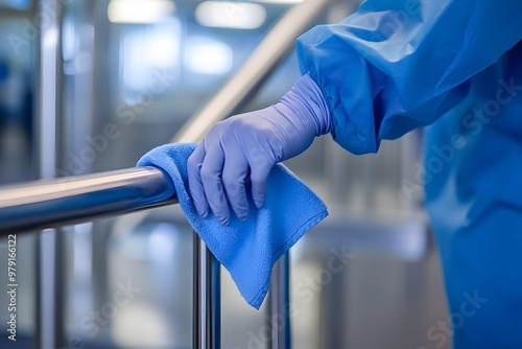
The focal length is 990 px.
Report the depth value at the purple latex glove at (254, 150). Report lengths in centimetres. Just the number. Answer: 112
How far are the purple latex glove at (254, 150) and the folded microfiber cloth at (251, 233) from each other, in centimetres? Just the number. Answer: 9
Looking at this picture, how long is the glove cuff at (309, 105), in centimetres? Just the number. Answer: 8
